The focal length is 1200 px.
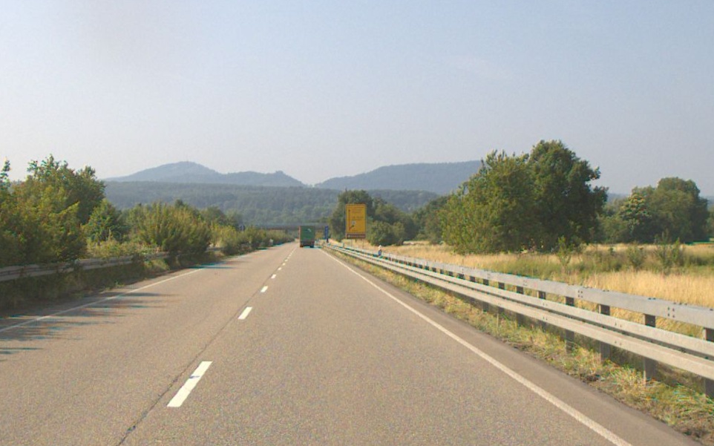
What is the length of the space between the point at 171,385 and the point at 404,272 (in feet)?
106

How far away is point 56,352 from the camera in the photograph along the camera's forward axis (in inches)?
613

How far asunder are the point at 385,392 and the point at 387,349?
499 cm

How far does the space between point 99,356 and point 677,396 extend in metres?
7.25

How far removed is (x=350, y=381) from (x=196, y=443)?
4.34m

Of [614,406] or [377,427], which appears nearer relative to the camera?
[377,427]

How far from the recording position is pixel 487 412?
10.8m

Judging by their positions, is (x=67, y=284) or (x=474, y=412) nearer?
(x=474, y=412)

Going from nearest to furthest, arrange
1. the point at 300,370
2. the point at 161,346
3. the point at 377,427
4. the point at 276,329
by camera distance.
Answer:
the point at 377,427 < the point at 300,370 < the point at 161,346 < the point at 276,329

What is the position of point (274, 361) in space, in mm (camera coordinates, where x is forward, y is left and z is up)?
(15001, 1038, -1656)

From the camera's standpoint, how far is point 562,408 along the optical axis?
440 inches

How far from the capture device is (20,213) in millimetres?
26706

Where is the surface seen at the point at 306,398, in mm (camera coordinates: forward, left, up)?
(11559, 483, -1620)

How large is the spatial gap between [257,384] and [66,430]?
3469 millimetres

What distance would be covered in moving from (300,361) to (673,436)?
621cm

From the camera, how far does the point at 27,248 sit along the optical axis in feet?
91.0

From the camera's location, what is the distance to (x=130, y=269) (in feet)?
149

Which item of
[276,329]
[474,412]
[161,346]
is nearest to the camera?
[474,412]

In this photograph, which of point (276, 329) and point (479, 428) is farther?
point (276, 329)

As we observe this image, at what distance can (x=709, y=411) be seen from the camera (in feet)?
36.7

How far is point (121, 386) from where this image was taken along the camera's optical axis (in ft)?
39.9

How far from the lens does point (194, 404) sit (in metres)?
11.0

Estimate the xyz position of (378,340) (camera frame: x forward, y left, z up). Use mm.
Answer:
(18423, -322, -1720)
